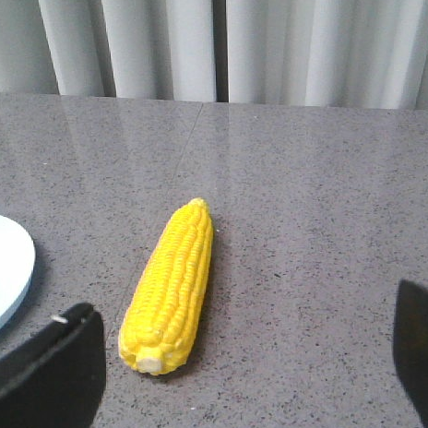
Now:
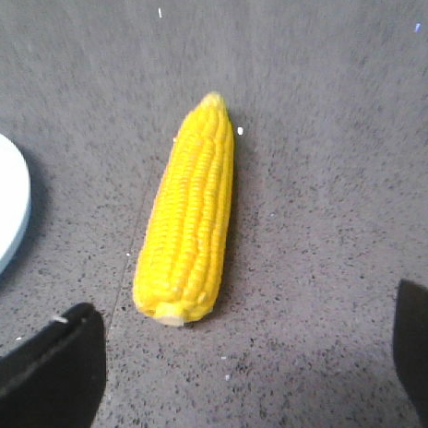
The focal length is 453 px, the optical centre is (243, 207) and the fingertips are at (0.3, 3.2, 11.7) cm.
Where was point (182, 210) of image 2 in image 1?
[167, 273]
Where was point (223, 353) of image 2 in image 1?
[193, 404]
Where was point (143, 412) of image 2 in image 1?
out of view
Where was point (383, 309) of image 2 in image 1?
[334, 370]
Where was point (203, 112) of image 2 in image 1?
[189, 208]
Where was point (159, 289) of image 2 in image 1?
[142, 331]
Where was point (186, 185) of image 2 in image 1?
[172, 256]
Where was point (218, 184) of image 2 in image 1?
[198, 259]
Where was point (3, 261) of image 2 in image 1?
out of view
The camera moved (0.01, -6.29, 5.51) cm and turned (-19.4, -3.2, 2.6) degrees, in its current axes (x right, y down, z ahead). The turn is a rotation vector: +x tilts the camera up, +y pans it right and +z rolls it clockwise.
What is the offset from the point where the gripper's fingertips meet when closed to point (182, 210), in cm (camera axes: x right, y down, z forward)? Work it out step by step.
Match in image 1: (167, 273)
Lens distortion: small
With the camera's turn undone = (167, 273) rotated by (19.4, 3.2, -2.6) degrees = (192, 121)
Parallax in y = 121 − 210 = -89 px
Pixels from centre = 121 − 207 = -86 px
Depth = (focal length × move down − pixels from centre × move ahead) / parallax = (453 × (-6.29) − (-86) × 5.51) / (-89) = (-2849.37 − (-473.86)) / (-89) = -2375.51 / (-89) = 26.7 cm
Right of the camera = (x − centre x) × depth / focal length = (182 − 243) × 26.7 / 453 = -3.6 cm
Down from the camera = (y − centre y) × depth / focal length = (210 − 207) × 26.7 / 453 = 0.2 cm
Offset = (right, down, depth) − fingertips = (-3.6, 0.2, 26.7) − (0.3, 3.2, 11.7) = (-3.9, -3.0, 15.0) cm
If I closed now, would that point be between the fingertips? no
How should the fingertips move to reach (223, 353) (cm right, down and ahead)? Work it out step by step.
Match in image 1: (193, 404)
Lens distortion: small
With the camera's turn undone = (193, 404) rotated by (19.4, 3.2, -2.6) degrees = (227, 240)
Parallax in y = 240 − 353 = -113 px
Pixels from centre = 240 − 207 = 33 px
Depth = (focal length × move down − pixels from centre × move ahead) / parallax = (453 × (-6.29) − 33 × 5.51) / (-113) = (-2849.37 − 181.83) / (-113) = -3031.2 / (-113) = 26.8 cm
Right of the camera = (x − centre x) × depth / focal length = (223 − 243) × 26.8 / 453 = -1.2 cm
Down from the camera = (y − centre y) × depth / focal length = (353 − 207) × 26.8 / 453 = 8.6 cm
Offset = (right, down, depth) − fingertips = (-1.2, 8.6, 26.8) − (0.3, 3.2, 11.7) = (-1.5, 5.4, 15.1) cm
If I closed now, would that point be between the fingertips? no
